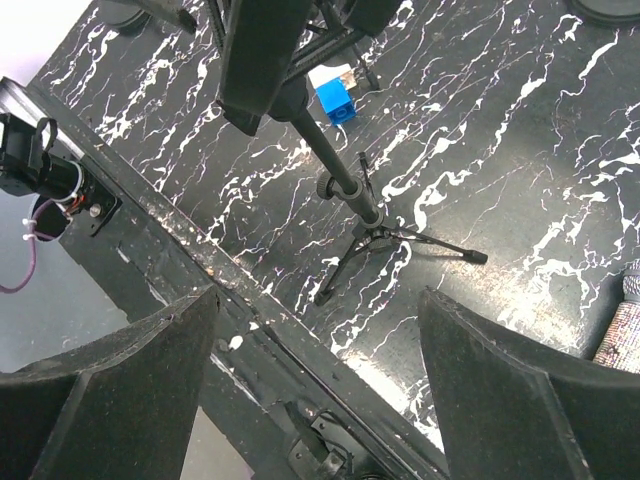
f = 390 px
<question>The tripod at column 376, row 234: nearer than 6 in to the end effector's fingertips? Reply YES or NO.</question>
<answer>NO</answer>
